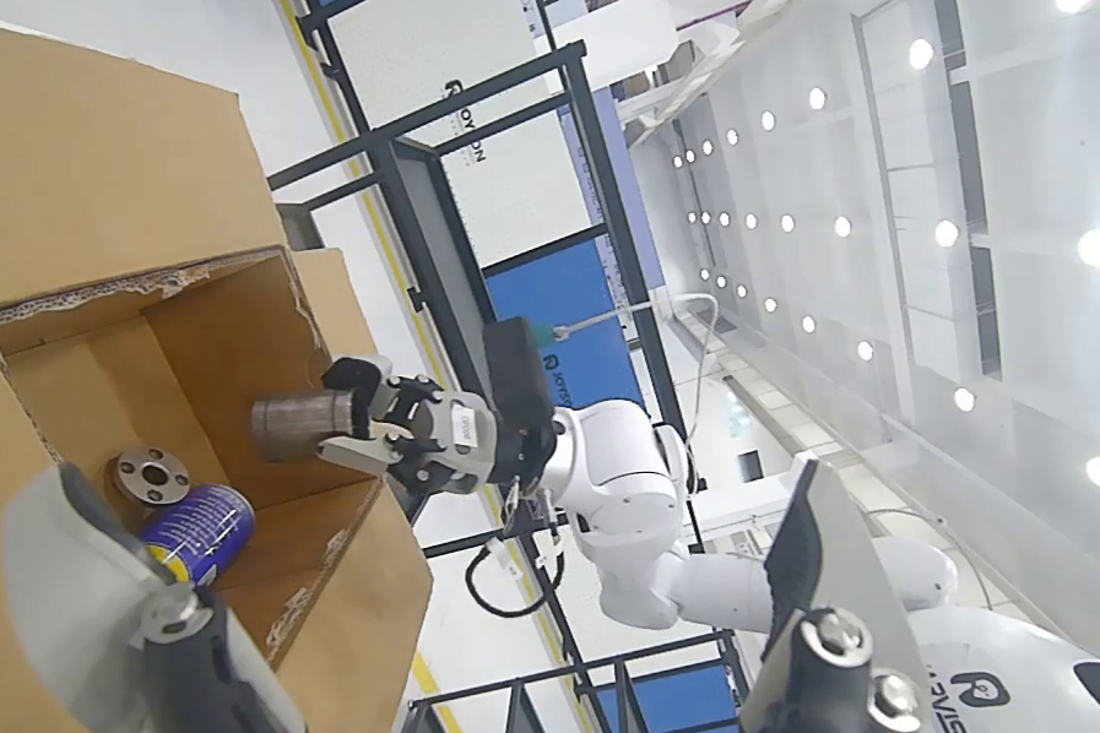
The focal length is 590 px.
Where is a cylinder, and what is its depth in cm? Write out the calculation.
Location: (288, 425)
Edge pixels: (251, 432), (352, 418)
Apparent size = √((352 - 251)² + (432 - 418)²) = 102 px
True size ≈ 7.0 cm
Depth = focal length × true size / apparent size = 590 × 7.0 / 102 = 40.5 cm
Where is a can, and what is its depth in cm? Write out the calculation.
Location: (206, 528)
Edge pixels: (176, 504), (232, 558)
Apparent size = √((232 - 176)² + (558 - 504)²) = 78 px
True size ≈ 6.1 cm
Depth = focal length × true size / apparent size = 590 × 6.1 / 78 = 46.1 cm
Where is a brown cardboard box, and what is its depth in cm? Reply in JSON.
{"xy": [103, 215], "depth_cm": 30.0}
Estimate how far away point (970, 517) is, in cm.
493.4
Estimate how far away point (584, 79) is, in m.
0.895
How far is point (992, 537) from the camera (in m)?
4.780
